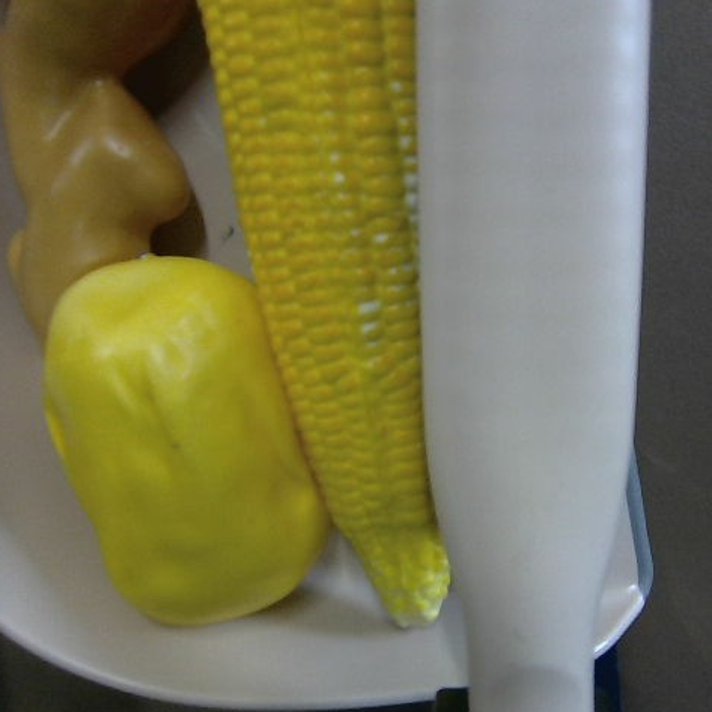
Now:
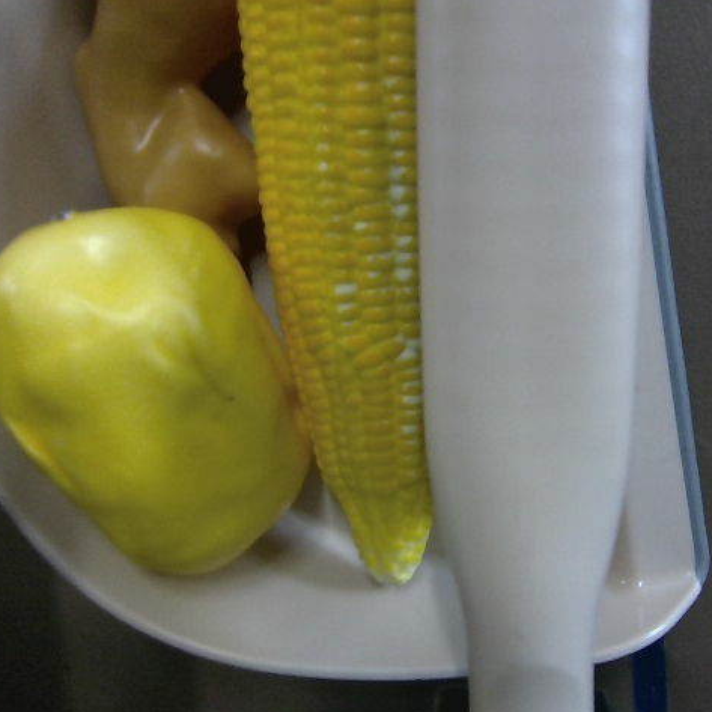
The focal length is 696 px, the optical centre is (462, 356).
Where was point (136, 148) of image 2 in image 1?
[44, 141]
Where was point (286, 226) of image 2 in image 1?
moved
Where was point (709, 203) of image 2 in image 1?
[659, 207]
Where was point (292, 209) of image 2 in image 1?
moved
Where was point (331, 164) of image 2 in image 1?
moved
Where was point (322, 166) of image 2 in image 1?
moved
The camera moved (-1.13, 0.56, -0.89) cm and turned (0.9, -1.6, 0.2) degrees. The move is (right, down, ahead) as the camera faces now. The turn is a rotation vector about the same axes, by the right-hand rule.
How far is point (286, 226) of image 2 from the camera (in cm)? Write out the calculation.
Same point in image 1: it moved, so can't triangulate
Estimated depth ≈ 14.6 cm
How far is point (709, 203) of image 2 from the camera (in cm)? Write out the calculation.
Same point in image 1: (659, 207)
Lens distortion: small
Without the rotation = (659, 207) rotated by (-0.9, 1.6, -0.2) degrees = (679, 216)
Parallax in x = 679 − 709 = -30 px
Pixels from centre = 679 − 462 = 217 px
Depth = (focal length × move right − pixels from centre × move ahead) ÷ parallax = (696 × (-1.13) − 217 × (-0.89)) ÷ (-30) = (-786.48 − (-193.13)) ÷ (-30) = -593.35 ÷ (-30) = 19.8 cm
